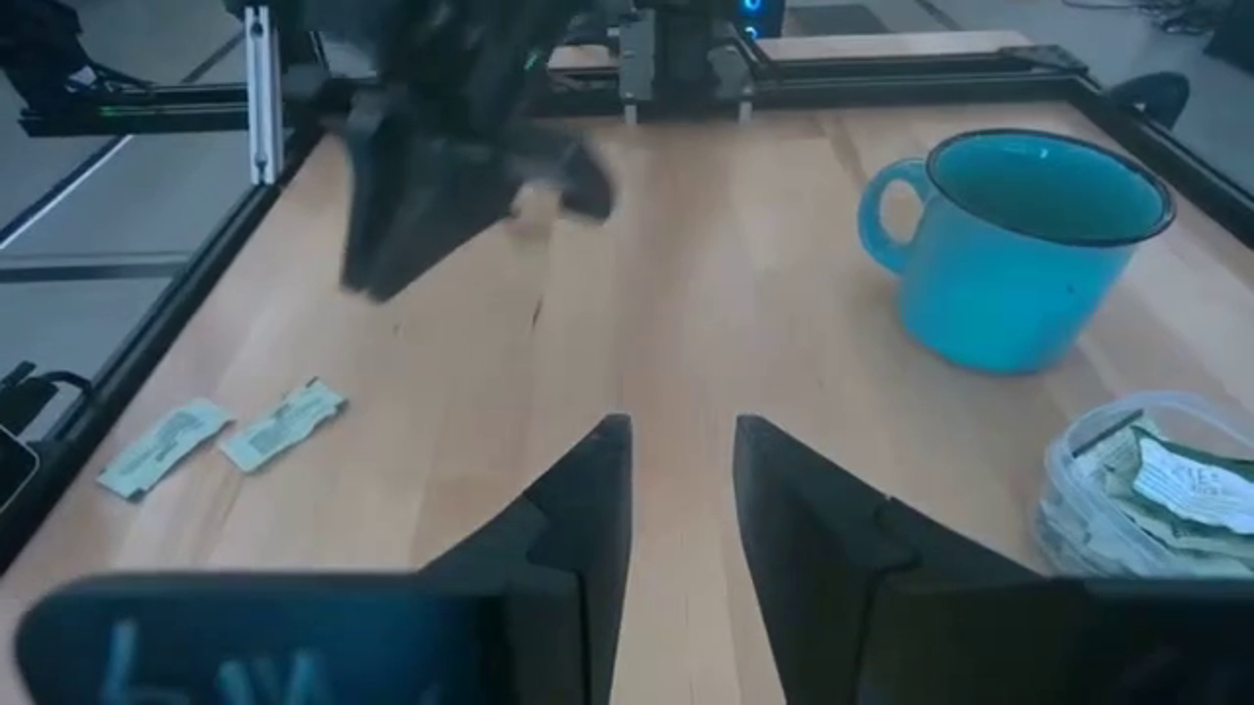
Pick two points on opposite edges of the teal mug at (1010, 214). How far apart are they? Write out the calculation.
Physical size: about 13.5 cm
Edges: (911, 334), (1074, 138)
Size in the image = sqrt((1074 - 911)^2 + (334 - 138)^2) = 255 px
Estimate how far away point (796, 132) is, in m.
0.58
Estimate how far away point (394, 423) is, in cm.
34.3
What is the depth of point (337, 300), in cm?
42.2
